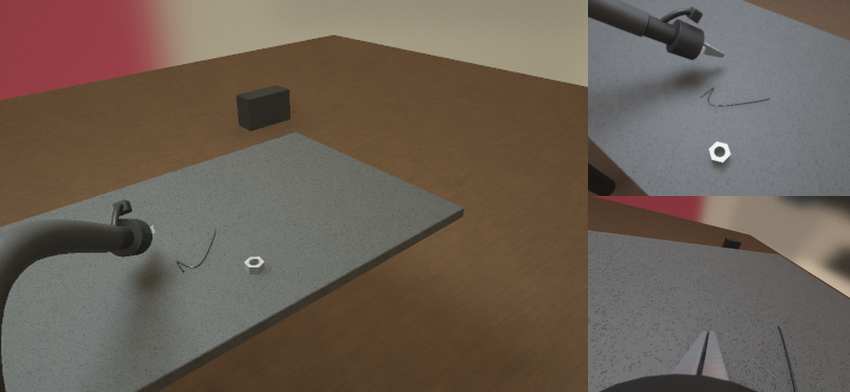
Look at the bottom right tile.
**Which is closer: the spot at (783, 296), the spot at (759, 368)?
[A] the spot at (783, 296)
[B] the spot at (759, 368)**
[B]

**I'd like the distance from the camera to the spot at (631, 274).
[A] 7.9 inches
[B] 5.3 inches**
[A]

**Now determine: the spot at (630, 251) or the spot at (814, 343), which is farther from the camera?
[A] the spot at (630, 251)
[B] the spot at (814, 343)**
[A]

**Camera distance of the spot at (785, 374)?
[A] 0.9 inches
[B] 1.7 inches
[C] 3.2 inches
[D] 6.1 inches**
[D]

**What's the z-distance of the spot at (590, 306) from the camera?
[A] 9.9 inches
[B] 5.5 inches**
[B]

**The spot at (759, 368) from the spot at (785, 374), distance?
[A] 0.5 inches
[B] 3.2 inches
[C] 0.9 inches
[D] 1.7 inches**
[D]

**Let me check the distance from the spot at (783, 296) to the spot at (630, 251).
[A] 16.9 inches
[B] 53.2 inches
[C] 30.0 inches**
[A]

